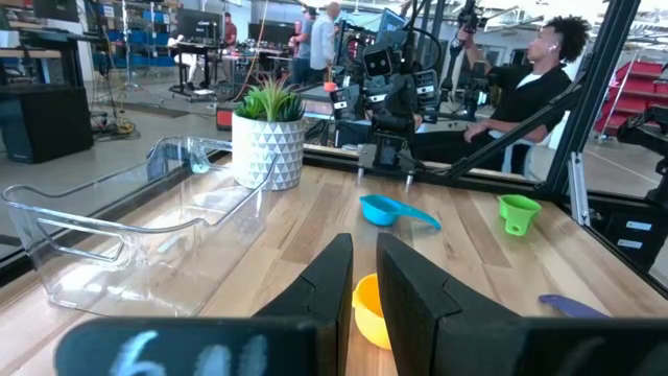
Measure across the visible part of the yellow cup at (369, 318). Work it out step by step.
Physical size: about 5.9 cm
Endpoints: (362, 278), (374, 343)
Apparent size = sqrt((374 - 362)^2 + (343 - 278)^2) = 66 px
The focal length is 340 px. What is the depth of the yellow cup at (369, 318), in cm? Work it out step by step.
Depth = focal length * physical size / apparent size = 340 * 5.9 / 66 = 30.4 cm
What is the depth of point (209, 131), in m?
4.000
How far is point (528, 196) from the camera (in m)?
0.730
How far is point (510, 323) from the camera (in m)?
0.040
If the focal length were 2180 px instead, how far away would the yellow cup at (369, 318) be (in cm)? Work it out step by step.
Depth = focal length * physical size / apparent size = 2180 * 5.9 / 66 = 194.9 cm
